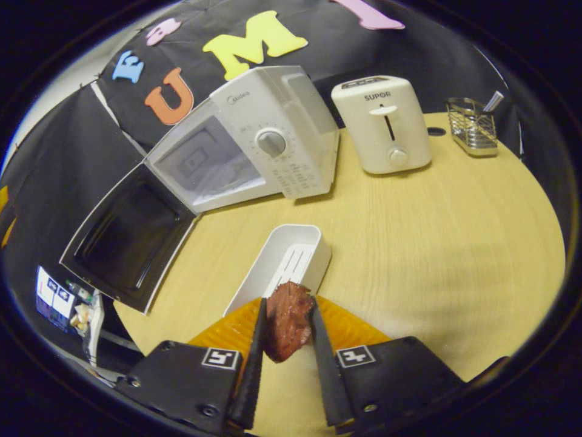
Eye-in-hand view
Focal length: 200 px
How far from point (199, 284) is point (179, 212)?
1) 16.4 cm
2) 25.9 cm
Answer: 2
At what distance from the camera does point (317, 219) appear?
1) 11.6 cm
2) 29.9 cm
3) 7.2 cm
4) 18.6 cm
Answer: 2
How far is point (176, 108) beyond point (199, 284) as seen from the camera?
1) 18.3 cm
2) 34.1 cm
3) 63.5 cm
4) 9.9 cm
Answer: 2
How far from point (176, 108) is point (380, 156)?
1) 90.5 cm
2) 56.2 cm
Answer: 1
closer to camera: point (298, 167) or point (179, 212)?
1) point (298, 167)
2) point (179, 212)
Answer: 1
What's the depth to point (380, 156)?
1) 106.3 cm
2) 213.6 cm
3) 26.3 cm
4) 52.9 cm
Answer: 3
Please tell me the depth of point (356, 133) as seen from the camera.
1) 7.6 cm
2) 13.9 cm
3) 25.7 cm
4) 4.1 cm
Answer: 3
